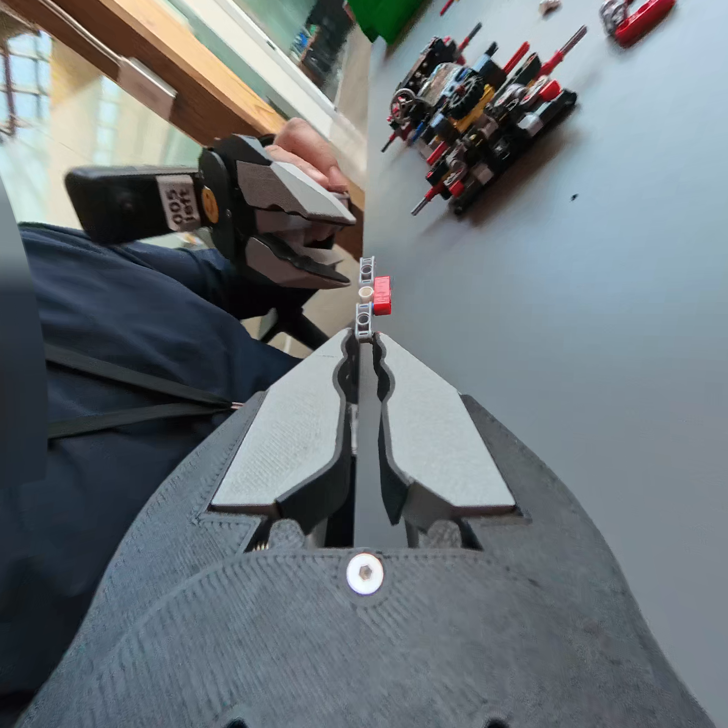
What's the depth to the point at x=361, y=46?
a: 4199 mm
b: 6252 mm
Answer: a
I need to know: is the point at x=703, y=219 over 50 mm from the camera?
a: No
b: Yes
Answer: b
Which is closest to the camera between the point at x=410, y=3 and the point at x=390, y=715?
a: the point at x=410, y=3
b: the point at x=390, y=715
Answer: b
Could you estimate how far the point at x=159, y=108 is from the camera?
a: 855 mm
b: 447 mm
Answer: a
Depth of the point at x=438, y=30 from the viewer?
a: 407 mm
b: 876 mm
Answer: a
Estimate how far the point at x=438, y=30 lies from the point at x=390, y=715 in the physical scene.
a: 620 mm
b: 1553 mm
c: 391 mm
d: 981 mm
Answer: a
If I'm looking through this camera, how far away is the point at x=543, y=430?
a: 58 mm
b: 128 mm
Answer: b
